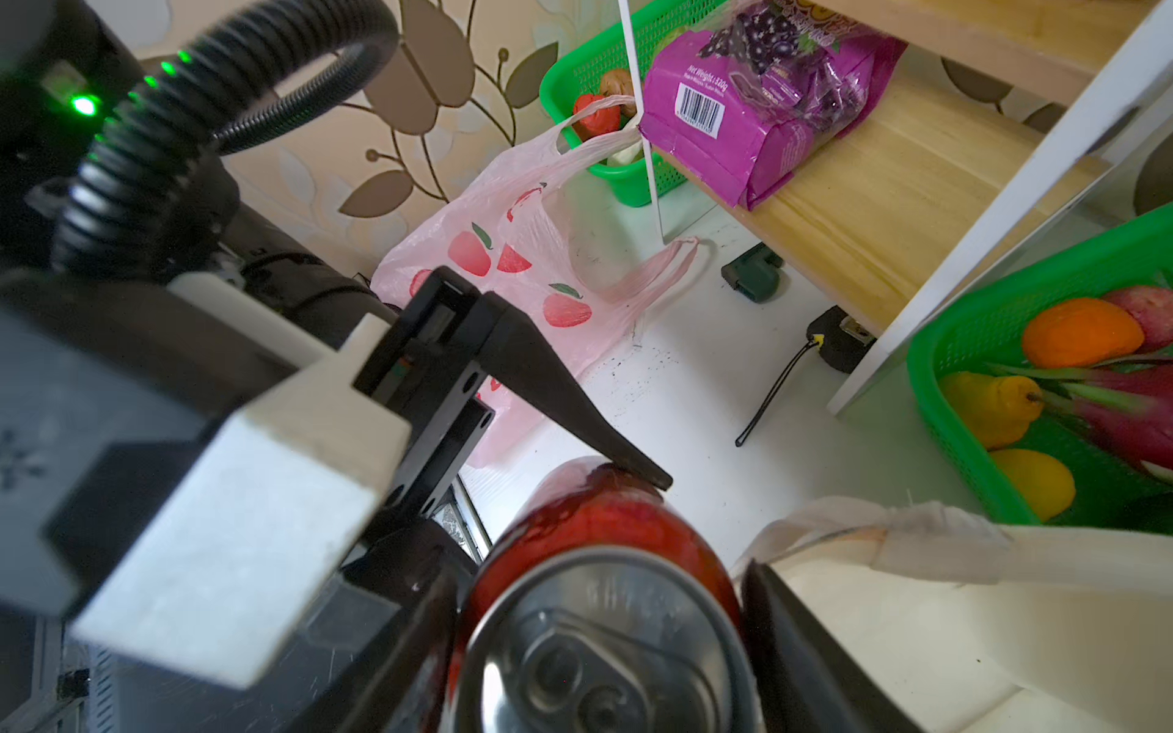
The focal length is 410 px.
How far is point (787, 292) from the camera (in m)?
0.484
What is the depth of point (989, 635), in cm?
32.7
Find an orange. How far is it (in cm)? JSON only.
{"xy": [1085, 331], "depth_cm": 33.7}
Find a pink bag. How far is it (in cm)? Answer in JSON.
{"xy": [495, 222], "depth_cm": 50.7}
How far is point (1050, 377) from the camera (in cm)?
34.4
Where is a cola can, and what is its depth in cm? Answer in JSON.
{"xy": [600, 617], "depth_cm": 7.5}
